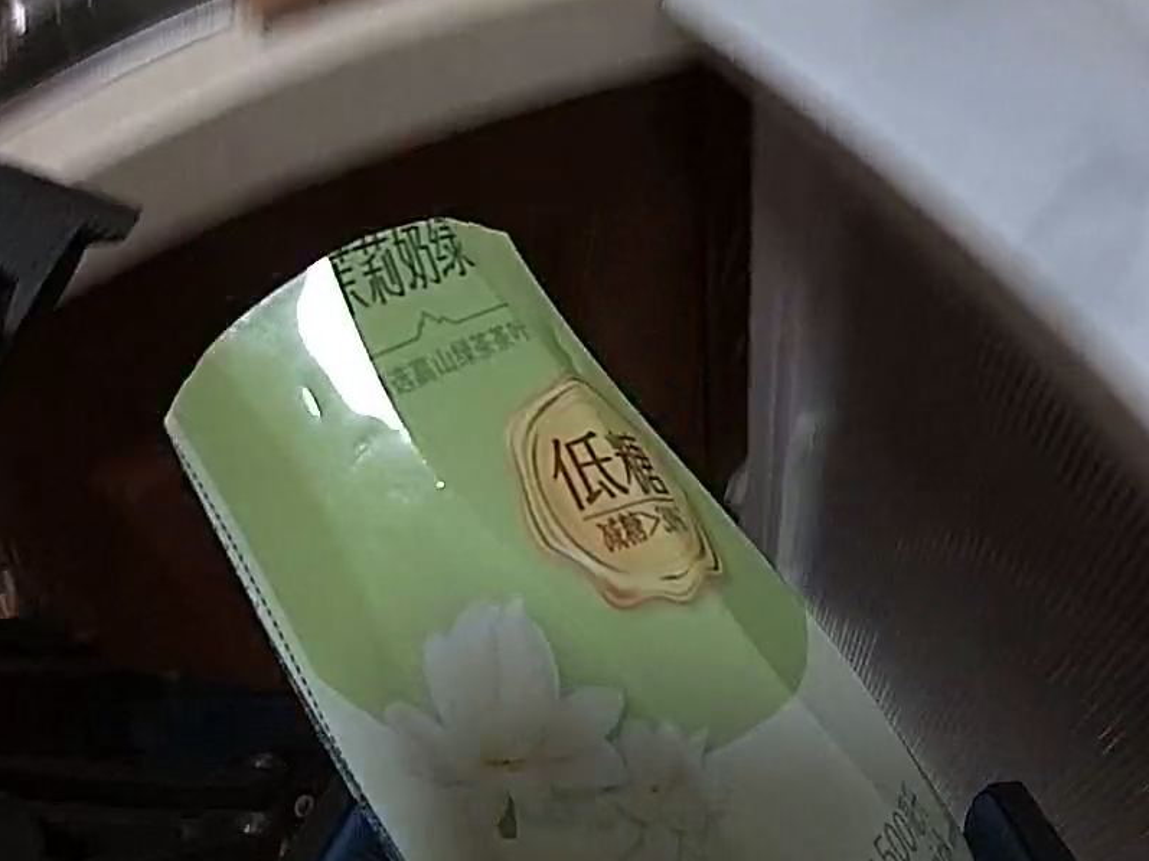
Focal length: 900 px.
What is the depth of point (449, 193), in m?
0.27
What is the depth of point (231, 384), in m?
0.10
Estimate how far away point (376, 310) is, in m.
0.10
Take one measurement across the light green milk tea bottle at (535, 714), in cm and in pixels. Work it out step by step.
Actual size ≈ 5.5 cm
Edges: (378, 826), (763, 553)
Size in pixels = √((763 - 378)² + (826 - 553)²) = 472 px
